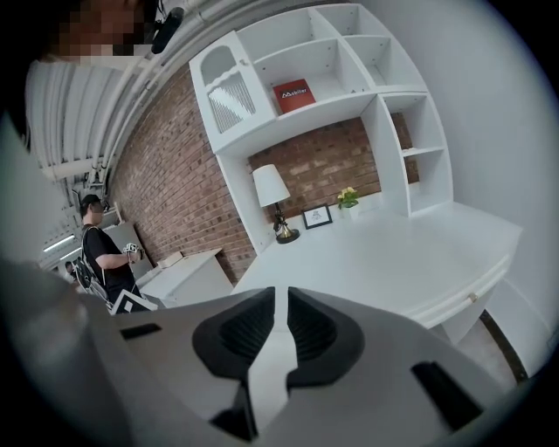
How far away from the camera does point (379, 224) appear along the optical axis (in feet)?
1.626

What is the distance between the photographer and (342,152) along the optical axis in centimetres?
68.2

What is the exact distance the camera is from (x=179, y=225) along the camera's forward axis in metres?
1.169

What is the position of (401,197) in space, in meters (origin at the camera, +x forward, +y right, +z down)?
(0.456, 0.519, -0.108)

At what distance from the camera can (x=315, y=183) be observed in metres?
0.775

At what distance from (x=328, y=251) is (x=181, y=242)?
4.912ft

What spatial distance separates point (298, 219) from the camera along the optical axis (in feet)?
2.581

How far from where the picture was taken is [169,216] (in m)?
1.172

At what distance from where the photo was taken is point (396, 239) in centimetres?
36.4

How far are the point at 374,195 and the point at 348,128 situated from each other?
0.415 meters

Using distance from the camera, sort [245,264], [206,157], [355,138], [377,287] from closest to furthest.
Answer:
[377,287]
[355,138]
[206,157]
[245,264]

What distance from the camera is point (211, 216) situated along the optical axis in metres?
1.029

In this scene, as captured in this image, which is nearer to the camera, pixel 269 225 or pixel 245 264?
pixel 269 225

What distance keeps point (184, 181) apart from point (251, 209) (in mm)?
809

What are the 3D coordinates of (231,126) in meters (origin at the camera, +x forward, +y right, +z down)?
(0.455, -0.209, -0.398)

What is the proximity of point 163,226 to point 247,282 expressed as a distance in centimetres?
150.9

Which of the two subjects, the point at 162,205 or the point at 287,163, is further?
the point at 162,205

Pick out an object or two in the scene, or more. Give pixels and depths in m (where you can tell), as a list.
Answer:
- person [103,252]
- brick wall [175,175]: 0.991 m
